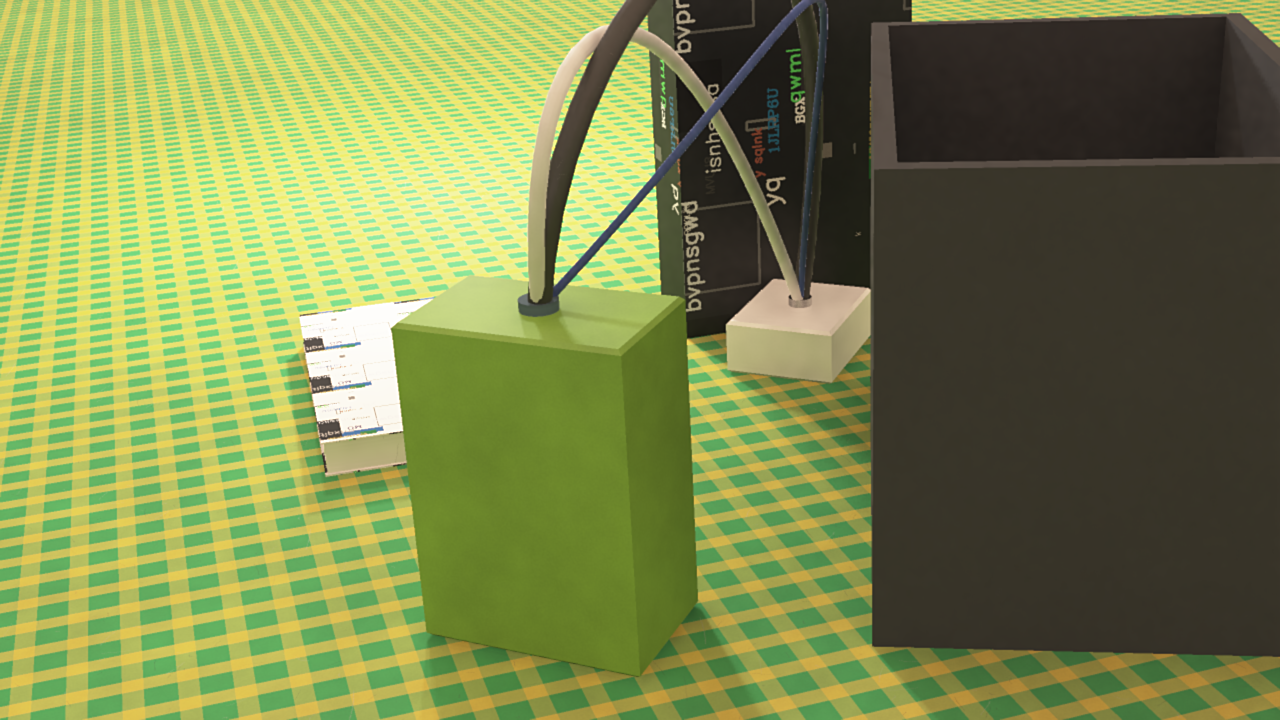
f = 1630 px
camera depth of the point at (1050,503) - 68.9 centimeters
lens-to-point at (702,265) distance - 106.5 centimeters
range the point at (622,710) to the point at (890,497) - 14.6 centimeters
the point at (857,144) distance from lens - 106.7 centimeters
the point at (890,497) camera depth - 69.7 centimeters
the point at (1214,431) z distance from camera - 66.7 centimeters
